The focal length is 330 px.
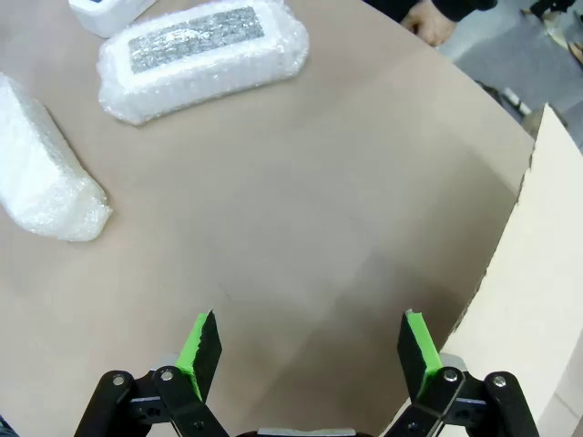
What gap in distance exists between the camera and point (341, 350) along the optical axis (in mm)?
248

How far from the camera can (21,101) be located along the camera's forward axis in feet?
0.604

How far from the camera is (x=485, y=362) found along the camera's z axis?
0.135 metres

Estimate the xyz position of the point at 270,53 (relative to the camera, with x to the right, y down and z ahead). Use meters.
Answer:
(-0.017, -0.135, 0.233)

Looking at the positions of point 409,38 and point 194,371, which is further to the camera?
point 409,38

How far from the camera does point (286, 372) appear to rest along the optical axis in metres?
0.241

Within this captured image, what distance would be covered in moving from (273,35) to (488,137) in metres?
0.237

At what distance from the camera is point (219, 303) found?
0.245 m

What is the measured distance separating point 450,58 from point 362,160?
62.52 inches

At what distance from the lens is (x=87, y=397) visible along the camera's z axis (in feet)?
0.717

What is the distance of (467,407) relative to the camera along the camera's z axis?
0.280ft

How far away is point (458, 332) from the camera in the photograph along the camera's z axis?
5.22 inches

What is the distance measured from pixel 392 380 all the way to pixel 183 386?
0.209 m

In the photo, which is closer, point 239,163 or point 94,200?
point 94,200

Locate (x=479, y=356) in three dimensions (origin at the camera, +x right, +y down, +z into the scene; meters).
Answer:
(0.091, 0.063, 0.134)

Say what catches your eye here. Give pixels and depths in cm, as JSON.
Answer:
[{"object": "cardboard box", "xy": [538, 274], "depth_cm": 14.8}]

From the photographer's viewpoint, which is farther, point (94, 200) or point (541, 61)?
point (541, 61)
